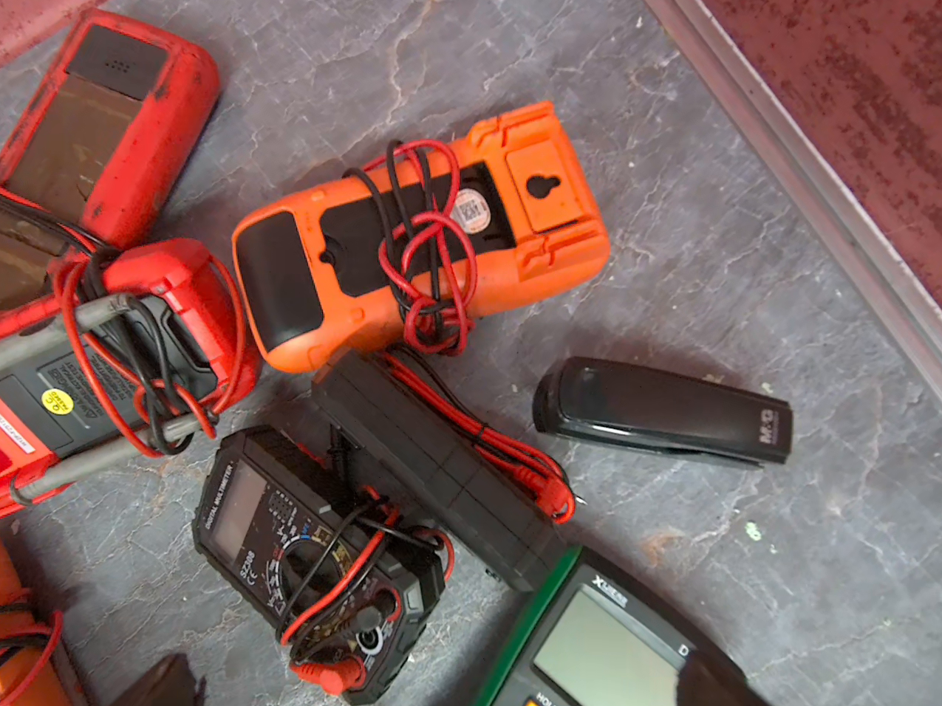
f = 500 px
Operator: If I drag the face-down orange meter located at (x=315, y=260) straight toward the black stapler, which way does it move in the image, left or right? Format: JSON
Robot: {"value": "right"}
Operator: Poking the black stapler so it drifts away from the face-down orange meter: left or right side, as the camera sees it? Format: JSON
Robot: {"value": "left"}
